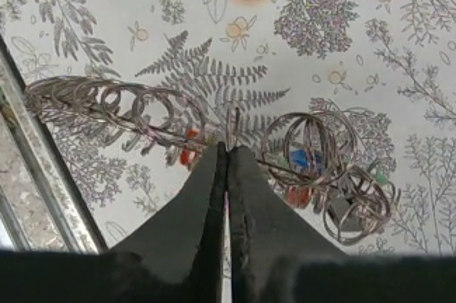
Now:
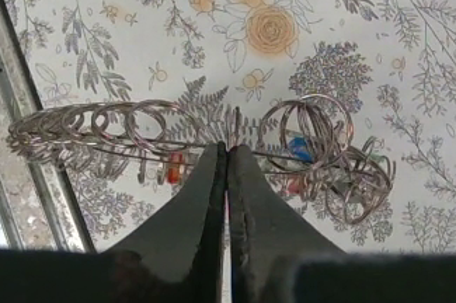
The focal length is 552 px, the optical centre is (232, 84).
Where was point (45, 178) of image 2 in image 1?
[34, 152]
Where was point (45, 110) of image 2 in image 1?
[30, 84]
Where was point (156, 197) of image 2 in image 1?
[148, 159]
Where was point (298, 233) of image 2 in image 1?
on the gripper
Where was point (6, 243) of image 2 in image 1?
[4, 228]
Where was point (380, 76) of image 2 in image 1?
[367, 11]
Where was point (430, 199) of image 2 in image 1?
[431, 130]
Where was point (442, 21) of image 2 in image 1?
out of view
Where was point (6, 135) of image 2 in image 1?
out of view
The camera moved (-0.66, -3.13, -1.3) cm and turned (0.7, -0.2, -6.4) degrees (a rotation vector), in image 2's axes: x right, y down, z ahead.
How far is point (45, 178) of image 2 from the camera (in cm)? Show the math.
In image 1: (34, 152)
Lens distortion: small
With the camera's turn undone = (34, 152) rotated by (-0.7, 0.2, 6.4) degrees = (29, 136)
Parallax in y = 136 - 178 = -42 px
Pixels from centre = 136 - 84 = 52 px
Depth = (focal length × move down - pixels from centre × move ahead) / parallax = (552 × (-3.13) - 52 × (-1.3)) / (-42) = (-1727.76 - (-67.6)) / (-42) = -1660.16 / (-42) = 39.5 cm
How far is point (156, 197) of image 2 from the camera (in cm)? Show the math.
In image 1: (148, 159)
Lens distortion: small
With the camera's turn undone = (148, 159) rotated by (-0.7, 0.2, 6.4) degrees = (142, 156)
Parallax in y = 156 - 197 = -41 px
Pixels from centre = 156 - 84 = 72 px
Depth = (focal length × move down - pixels from centre × move ahead) / parallax = (552 × (-3.13) - 72 × (-1.3)) / (-41) = (-1727.76 - (-93.6)) / (-41) = -1634.16 / (-41) = 39.9 cm
